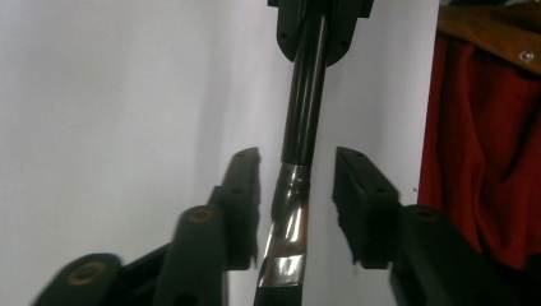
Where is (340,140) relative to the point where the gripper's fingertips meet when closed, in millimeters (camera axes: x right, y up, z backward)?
(32, 15, -55)

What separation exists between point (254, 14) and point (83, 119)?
11.9 cm

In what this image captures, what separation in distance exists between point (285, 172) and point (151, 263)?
44mm

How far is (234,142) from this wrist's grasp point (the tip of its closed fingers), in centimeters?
5.9

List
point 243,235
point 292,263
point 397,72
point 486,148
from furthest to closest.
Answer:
point 486,148 → point 397,72 → point 292,263 → point 243,235

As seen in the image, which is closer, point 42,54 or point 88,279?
point 88,279

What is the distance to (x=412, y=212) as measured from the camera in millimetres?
69

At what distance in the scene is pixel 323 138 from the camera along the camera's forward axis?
0.168m

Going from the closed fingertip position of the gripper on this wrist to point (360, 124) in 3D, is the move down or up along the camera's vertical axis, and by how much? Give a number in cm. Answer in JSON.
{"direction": "up", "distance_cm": 2.5}

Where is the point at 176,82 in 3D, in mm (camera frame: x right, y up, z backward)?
(-56, 42, -163)

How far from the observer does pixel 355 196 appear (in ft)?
0.265

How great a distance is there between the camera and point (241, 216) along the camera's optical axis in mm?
74

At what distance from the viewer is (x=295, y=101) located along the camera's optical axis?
0.087 metres

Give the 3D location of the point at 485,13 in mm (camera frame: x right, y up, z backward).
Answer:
(234, 153, -299)

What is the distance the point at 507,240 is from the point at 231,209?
223mm

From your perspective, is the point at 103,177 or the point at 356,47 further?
the point at 356,47

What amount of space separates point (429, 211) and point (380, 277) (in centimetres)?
10.8

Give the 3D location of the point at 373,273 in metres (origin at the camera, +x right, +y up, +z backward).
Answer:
(0.059, -0.069, -0.159)

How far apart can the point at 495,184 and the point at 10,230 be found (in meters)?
0.308

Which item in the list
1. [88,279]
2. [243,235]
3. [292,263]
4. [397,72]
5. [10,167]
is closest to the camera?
[88,279]

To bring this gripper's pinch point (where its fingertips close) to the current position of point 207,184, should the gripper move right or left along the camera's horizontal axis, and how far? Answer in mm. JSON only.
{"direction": "left", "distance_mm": 45}

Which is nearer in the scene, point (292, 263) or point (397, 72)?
point (292, 263)

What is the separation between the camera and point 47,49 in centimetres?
15.7

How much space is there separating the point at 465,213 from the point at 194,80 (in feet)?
0.702

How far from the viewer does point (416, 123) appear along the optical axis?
0.577ft

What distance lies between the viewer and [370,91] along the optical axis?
0.576ft

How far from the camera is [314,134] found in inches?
3.46
